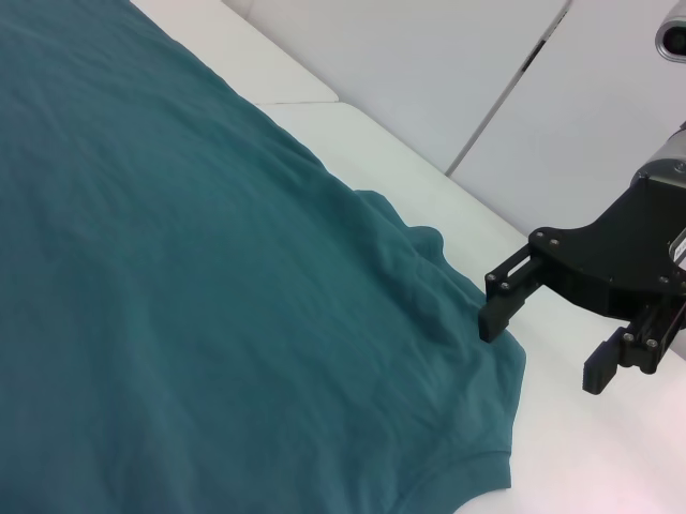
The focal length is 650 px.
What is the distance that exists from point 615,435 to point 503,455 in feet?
0.530

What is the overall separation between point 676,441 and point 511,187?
357 mm

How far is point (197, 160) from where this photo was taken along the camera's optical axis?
1.736ft

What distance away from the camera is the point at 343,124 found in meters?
0.804

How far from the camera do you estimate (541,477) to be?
1.434 ft

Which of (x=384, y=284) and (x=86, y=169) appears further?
(x=384, y=284)

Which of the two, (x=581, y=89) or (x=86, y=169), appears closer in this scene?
(x=86, y=169)

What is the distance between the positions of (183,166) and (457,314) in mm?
247

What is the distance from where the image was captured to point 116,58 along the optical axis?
0.601 m

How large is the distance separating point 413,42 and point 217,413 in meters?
0.635

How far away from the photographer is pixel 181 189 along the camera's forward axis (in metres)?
0.482

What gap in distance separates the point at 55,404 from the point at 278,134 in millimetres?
401

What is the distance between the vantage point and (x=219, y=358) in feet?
1.194

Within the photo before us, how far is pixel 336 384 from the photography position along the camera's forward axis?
39.7 centimetres

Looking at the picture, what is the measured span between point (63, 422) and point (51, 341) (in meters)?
0.048

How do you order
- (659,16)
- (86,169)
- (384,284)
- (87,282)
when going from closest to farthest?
(87,282) < (86,169) < (384,284) < (659,16)

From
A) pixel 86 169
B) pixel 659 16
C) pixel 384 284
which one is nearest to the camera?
pixel 86 169

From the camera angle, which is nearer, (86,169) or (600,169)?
(86,169)

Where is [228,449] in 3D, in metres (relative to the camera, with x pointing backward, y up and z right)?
(-0.318, -0.091, -0.052)

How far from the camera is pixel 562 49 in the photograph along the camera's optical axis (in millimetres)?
752

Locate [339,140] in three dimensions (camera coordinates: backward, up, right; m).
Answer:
(-0.749, 0.139, 0.004)

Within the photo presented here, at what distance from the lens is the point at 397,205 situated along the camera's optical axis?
2.251 feet

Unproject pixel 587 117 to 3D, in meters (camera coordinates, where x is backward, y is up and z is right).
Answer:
(-0.759, 0.166, 0.290)
